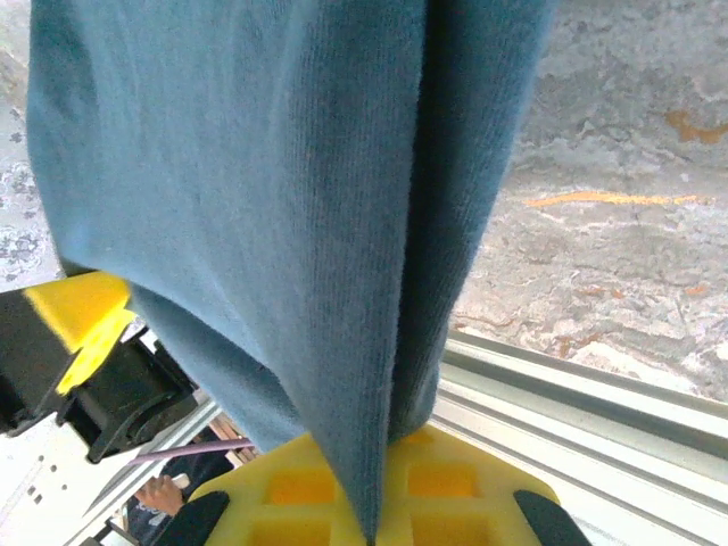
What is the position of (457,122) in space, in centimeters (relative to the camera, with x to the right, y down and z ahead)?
(1.4, -2.4, 6.9)

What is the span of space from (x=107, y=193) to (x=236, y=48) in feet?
0.354

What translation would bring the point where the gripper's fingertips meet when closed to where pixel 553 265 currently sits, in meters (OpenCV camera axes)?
(0.055, -0.038, 0.040)

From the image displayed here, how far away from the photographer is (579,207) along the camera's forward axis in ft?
0.379

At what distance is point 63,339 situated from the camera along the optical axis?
0.196 metres

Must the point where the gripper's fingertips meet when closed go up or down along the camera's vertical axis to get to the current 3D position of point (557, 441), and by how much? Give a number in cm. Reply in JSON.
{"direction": "down", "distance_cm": 3.6}

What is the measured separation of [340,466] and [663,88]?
0.094 m

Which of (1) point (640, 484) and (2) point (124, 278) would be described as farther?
(2) point (124, 278)

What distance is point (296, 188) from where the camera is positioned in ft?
0.237

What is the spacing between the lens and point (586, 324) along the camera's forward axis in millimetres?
139

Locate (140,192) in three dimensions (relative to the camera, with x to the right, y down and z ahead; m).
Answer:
(-0.083, -0.030, 0.163)

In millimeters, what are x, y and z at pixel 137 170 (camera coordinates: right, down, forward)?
(-84, -38, 162)

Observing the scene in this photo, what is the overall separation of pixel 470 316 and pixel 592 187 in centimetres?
7.9

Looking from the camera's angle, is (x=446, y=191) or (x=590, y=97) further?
(x=590, y=97)

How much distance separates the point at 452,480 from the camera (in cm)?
7.1

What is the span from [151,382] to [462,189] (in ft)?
1.266

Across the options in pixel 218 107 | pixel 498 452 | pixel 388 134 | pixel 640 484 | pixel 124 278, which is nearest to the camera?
pixel 388 134

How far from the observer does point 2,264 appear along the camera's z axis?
0.573 m

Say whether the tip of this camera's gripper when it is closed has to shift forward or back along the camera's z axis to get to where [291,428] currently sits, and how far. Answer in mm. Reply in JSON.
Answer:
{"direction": "forward", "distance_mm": 40}

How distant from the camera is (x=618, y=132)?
0.321 feet

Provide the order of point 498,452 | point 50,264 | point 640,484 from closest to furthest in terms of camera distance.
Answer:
point 640,484
point 498,452
point 50,264

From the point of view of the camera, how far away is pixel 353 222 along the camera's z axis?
6.8 centimetres

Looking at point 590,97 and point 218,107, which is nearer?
point 590,97

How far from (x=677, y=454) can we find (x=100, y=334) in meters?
0.243

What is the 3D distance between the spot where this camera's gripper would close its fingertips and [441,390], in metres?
0.151

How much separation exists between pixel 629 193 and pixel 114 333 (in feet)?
0.765

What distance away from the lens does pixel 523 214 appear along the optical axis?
12.9 cm
